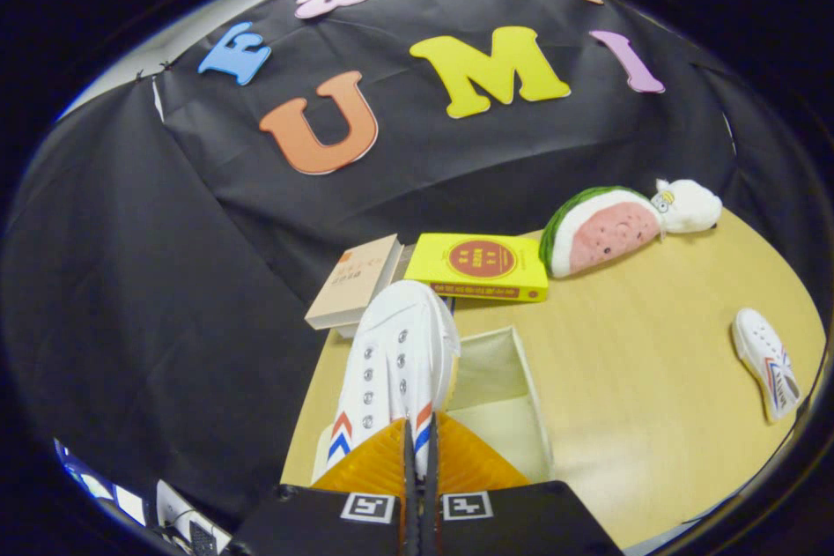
If the watermelon plush is ranked as less distant from the camera than the white shoe, is that ranking correct or wrong?
Answer:
Wrong.
If this photo were rotated 90 degrees counterclockwise, would the watermelon plush be above or below the yellow book at (479, 266)?
Answer:
Above.
If the watermelon plush were packed so it is in the same image column as the yellow book at (479, 266), would that mean pushing it right?
Answer:
No.
